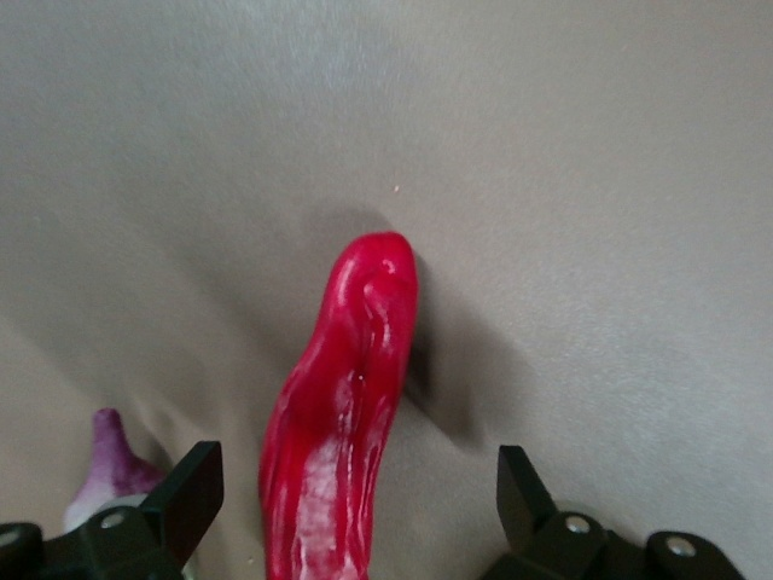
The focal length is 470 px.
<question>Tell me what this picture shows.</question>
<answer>A shiny red pepper-like object lies between two black gripper fingers on a plain grey surface, with a purple and white object partly hidden behind the left finger.</answer>
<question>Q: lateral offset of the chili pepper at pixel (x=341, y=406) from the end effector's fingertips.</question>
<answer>Left 0.003 m.</answer>
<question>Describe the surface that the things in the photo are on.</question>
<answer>It is a plain, smooth, greyish surface with a slight sheen.</answer>
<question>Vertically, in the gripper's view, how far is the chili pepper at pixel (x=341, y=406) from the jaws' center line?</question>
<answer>Up 0.034 m.</answer>
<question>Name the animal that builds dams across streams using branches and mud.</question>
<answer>The beaver</answer>
